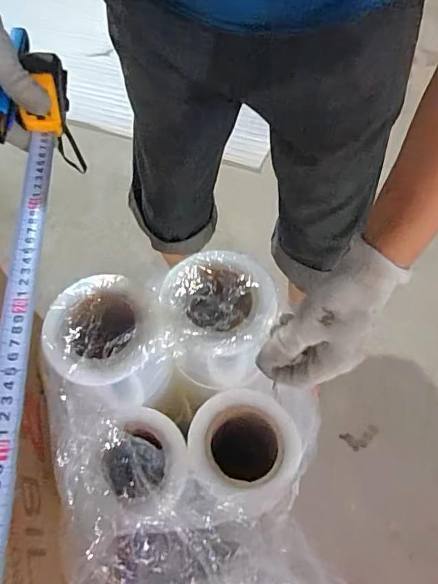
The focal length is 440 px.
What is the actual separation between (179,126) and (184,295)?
264 millimetres

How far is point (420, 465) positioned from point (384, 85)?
71.3 centimetres

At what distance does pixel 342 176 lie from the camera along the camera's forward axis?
0.598m

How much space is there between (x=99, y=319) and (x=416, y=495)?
2.382ft

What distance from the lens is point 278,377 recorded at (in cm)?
40.0

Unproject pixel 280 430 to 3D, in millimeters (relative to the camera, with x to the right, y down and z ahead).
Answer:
(68, 156, 527)

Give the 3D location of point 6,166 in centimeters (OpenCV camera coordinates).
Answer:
(-58.4, -34.6, 115.1)

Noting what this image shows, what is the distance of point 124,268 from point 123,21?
2.331 feet

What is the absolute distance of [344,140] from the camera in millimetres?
559

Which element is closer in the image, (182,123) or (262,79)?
(262,79)

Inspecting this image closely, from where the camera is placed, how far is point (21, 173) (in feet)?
3.902

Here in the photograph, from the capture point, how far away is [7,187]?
115.8 centimetres

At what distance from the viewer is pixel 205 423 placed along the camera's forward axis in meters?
0.532

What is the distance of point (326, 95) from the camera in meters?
0.532

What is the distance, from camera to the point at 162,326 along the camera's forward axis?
46.8cm

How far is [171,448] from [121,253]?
72.5 cm

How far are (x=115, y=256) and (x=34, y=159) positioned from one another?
0.768m

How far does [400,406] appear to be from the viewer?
0.952 metres

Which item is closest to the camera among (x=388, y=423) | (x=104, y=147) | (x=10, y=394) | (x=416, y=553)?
(x=10, y=394)

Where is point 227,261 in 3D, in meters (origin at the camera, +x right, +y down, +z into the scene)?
(0.009, -0.036, 0.504)

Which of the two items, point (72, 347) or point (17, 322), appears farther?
point (72, 347)

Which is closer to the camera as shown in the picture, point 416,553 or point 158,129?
point 158,129

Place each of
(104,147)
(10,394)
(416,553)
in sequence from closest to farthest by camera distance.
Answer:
(10,394)
(416,553)
(104,147)
